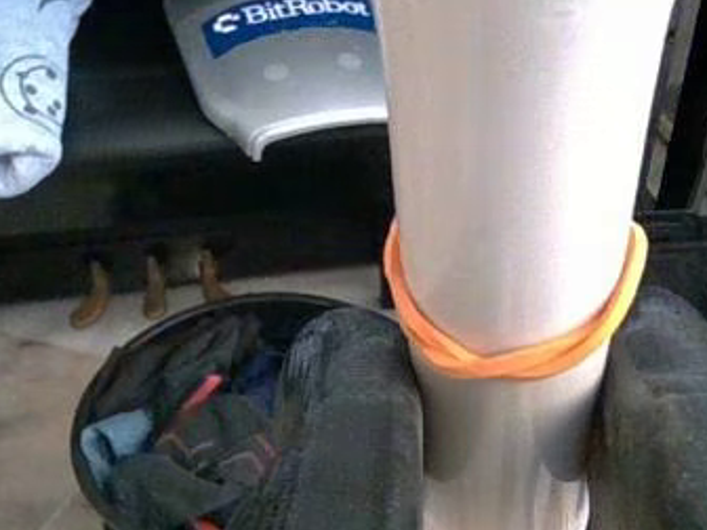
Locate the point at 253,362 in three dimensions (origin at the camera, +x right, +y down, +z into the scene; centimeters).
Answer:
(-8.1, 8.1, 71.3)

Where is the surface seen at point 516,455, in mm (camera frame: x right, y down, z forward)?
(17, 19, 85)

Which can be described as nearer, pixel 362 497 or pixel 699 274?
pixel 362 497

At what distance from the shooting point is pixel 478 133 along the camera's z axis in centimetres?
6.3

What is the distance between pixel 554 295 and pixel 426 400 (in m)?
0.021

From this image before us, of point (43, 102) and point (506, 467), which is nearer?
point (506, 467)

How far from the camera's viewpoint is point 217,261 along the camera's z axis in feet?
3.741

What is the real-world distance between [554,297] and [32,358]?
1121mm

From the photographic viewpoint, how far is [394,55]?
0.065 meters

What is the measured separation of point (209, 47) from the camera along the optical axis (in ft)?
2.294

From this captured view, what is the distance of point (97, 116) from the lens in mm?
678

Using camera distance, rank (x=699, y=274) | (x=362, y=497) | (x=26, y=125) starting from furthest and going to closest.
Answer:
1. (x=699, y=274)
2. (x=26, y=125)
3. (x=362, y=497)

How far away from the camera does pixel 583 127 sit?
0.062 metres

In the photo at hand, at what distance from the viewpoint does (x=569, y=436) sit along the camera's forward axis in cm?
8.4

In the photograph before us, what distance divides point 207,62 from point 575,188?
660 mm

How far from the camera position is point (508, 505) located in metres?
0.093

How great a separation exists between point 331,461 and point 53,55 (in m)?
0.670

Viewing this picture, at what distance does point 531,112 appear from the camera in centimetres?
6.1

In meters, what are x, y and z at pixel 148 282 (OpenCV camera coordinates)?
(-0.262, 0.024, 1.131)

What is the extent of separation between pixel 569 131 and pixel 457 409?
0.032 metres

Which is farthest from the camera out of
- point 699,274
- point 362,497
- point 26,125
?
point 699,274

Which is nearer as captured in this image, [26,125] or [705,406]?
[705,406]

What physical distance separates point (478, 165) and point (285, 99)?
592 mm
